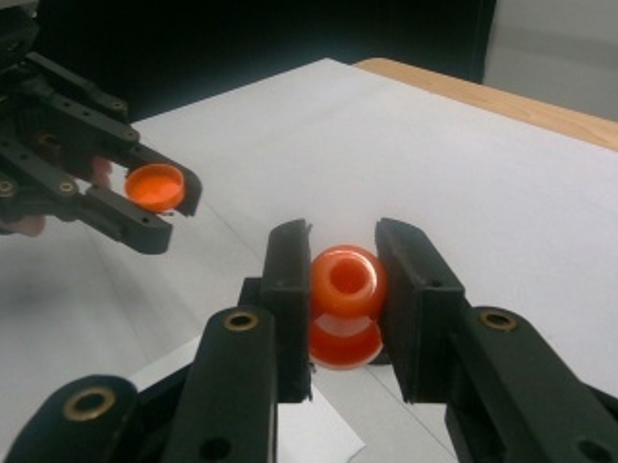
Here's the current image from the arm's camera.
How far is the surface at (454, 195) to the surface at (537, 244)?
Somewhere around 7.3 cm.

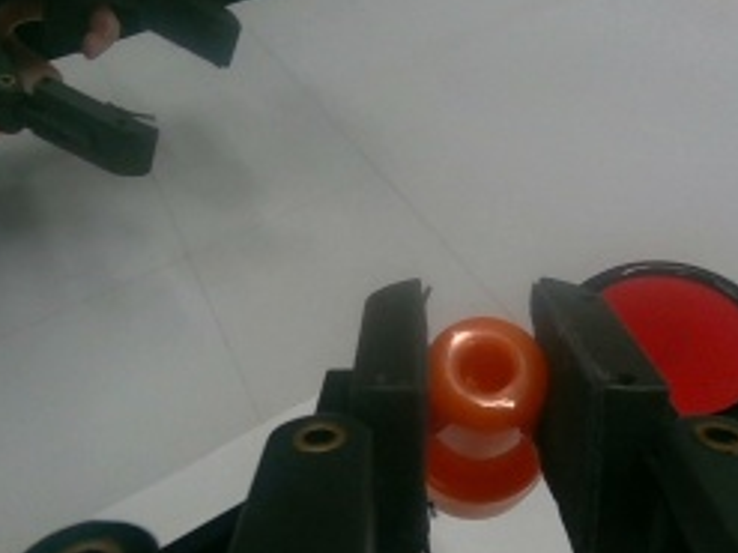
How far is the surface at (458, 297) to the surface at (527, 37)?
Somewhere around 20.0 cm.

